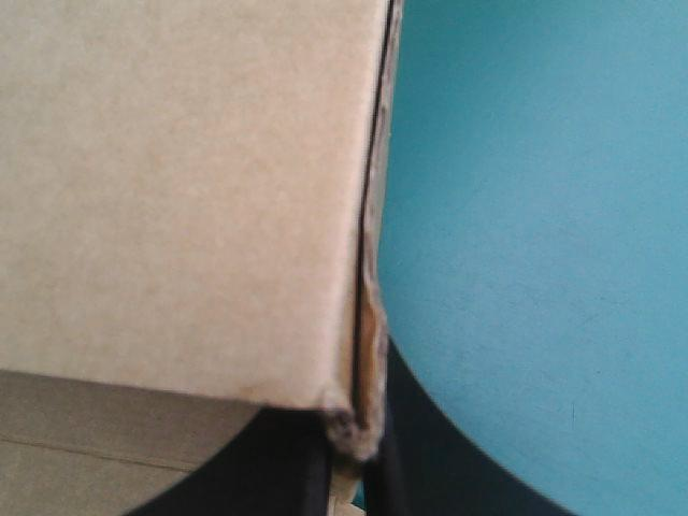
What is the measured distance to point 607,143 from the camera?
10.94 inches

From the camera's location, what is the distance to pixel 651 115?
28.0 cm

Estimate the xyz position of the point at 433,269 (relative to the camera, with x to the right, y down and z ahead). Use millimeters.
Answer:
(46, 18, 271)

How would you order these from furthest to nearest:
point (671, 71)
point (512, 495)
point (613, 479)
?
point (671, 71)
point (613, 479)
point (512, 495)

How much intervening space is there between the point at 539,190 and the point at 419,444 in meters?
0.224

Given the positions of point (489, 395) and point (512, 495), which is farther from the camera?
point (489, 395)

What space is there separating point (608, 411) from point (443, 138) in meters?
0.155

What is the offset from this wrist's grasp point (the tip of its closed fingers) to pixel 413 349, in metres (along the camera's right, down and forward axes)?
(0.033, 0.025, 0.137)

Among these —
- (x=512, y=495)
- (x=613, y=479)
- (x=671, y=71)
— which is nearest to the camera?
(x=512, y=495)

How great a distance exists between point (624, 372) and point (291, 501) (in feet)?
0.746

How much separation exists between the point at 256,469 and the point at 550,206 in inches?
9.38

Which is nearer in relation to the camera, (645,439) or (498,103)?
(645,439)

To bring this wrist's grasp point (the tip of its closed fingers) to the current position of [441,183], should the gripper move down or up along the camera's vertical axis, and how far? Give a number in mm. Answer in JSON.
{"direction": "up", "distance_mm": 59}

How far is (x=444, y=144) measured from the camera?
29.0 cm

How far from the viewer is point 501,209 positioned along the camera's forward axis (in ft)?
0.902

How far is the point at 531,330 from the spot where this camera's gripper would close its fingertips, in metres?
0.159

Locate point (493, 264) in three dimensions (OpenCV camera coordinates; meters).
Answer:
(0.076, 0.016, 0.267)

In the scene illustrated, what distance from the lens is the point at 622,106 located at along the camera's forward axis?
0.283m

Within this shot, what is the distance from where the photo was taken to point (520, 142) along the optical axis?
0.935 ft

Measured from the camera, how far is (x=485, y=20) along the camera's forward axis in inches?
12.24

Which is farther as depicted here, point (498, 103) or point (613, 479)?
point (498, 103)

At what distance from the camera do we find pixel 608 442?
9.22 inches

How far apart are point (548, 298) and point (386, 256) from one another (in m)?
0.081

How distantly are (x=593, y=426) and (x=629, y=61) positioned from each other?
0.192 meters

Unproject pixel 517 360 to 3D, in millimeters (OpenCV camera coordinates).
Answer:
(82, 60, 250)

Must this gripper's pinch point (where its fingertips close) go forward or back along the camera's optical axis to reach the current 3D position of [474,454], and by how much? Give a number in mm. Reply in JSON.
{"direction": "back", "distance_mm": 48}

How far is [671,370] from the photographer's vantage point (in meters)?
0.240
